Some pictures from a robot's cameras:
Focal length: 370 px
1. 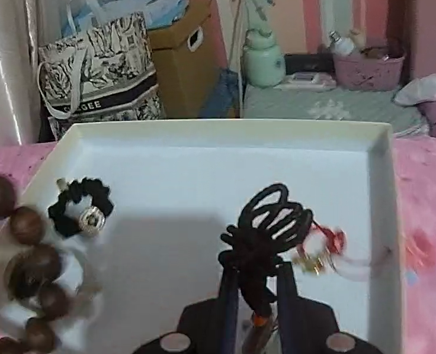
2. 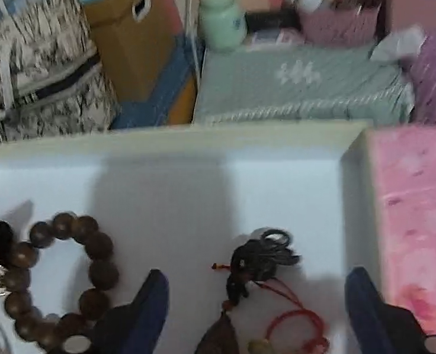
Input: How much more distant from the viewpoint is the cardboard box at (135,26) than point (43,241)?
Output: 51.6cm
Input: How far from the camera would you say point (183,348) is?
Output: 18.2cm
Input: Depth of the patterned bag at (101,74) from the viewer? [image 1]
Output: 68.9cm
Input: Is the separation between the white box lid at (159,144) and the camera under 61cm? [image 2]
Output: yep
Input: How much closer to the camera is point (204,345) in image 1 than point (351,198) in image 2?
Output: 12.5cm
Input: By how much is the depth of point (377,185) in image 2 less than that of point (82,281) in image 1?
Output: 10.2cm
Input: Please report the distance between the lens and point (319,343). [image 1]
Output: 7.8cm
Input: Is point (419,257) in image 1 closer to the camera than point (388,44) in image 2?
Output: yep
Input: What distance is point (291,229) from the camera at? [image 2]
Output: 20.8cm
